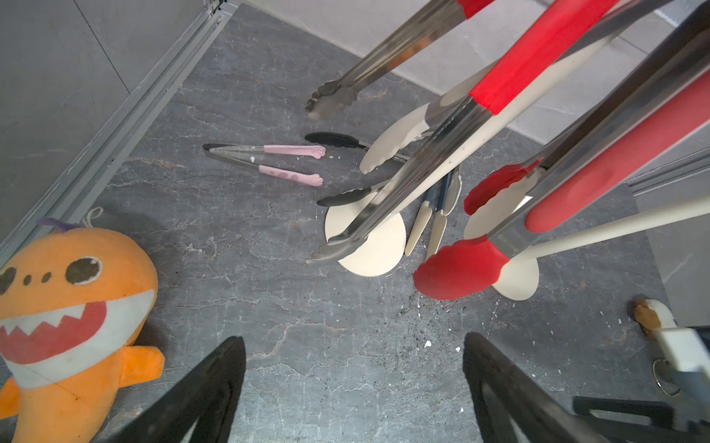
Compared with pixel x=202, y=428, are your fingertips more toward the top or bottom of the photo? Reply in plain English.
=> The fingertips are nearer the top of the photo than pixel x=202, y=428.
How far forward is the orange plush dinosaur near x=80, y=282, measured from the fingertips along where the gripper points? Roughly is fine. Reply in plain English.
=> About 10 centimeters along the axis.
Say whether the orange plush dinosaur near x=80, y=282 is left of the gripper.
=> Yes
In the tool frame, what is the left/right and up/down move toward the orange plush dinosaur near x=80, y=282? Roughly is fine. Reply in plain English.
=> Shift 23 centimeters left and 6 centimeters down.
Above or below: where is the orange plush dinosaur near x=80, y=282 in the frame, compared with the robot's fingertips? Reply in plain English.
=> In the frame, the orange plush dinosaur near x=80, y=282 is above the robot's fingertips.
